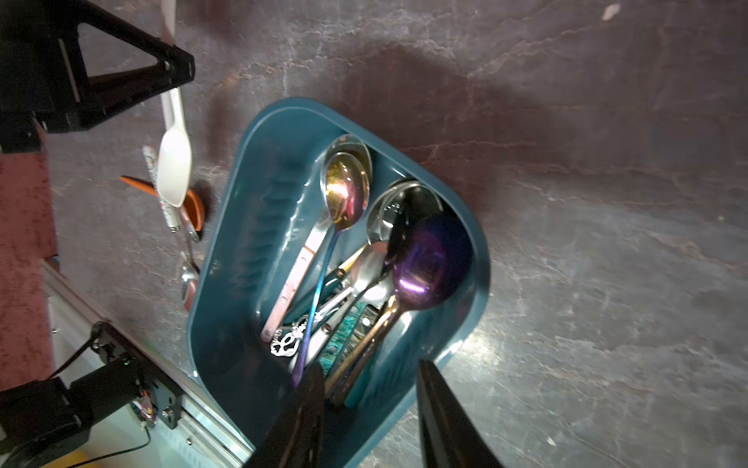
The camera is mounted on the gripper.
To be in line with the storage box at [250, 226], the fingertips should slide 9.4 cm to the left.
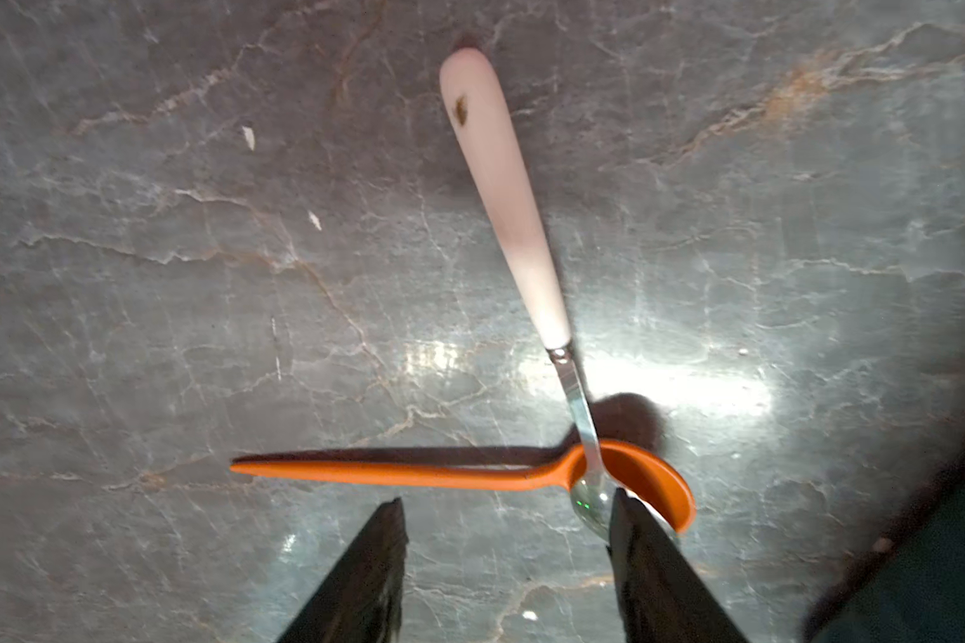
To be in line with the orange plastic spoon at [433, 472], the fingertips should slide 2.9 cm to the left.
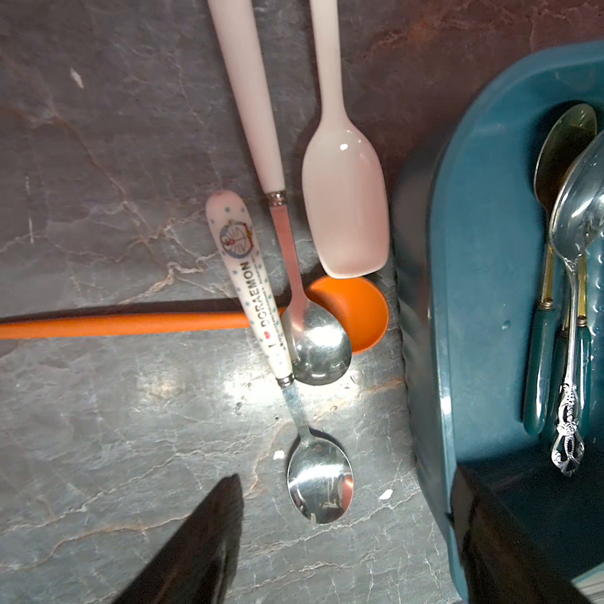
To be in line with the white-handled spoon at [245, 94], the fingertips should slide 4.0 cm to the left.
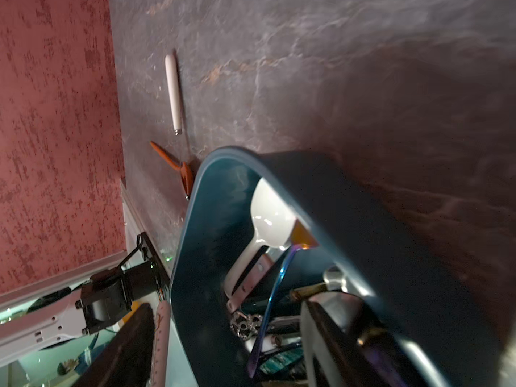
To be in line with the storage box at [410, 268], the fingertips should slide 7.0 cm to the right.
